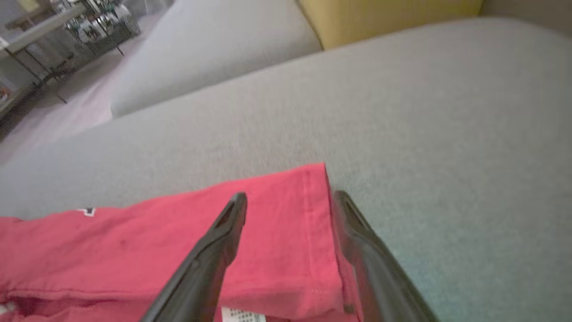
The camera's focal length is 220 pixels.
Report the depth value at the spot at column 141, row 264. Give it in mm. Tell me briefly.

160 millimeters or so.

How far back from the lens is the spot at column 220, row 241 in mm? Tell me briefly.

Estimated at 81 millimeters.

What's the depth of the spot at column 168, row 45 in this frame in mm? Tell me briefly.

Estimated at 577 millimeters.

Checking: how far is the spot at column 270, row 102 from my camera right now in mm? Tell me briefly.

Approximately 268 millimeters.

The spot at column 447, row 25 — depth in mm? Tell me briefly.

The spot at column 447, row 25 sits about 321 millimeters away.

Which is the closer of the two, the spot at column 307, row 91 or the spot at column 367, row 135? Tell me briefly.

Should be the spot at column 367, row 135.

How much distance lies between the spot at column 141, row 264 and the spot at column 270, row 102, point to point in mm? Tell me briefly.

About 209 millimeters.

